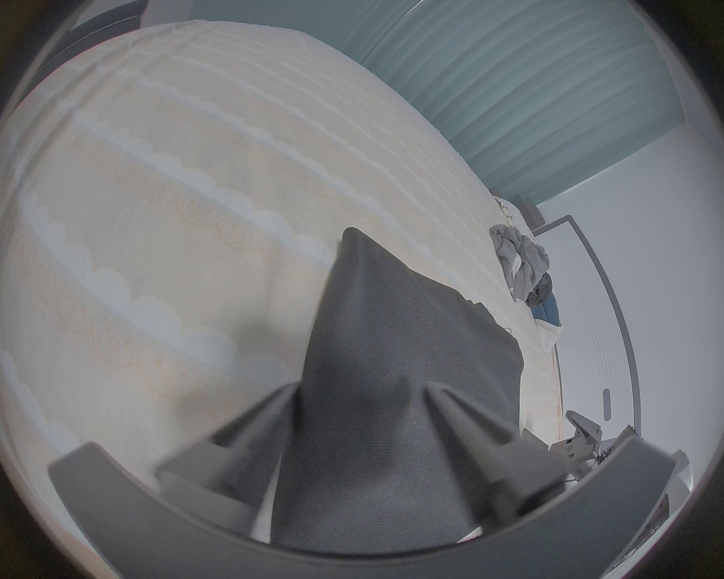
viewer distance to point (280, 147): 13 centimeters
point-to-point distance point (463, 156)–point (476, 223): 122 centimeters
closer to viewer point (521, 321) vs point (278, 241): point (278, 241)
depth of point (463, 156): 116 centimeters
depth at point (500, 211): 92 centimeters
farther from viewpoint point (223, 281) vs point (476, 223): point (476, 223)
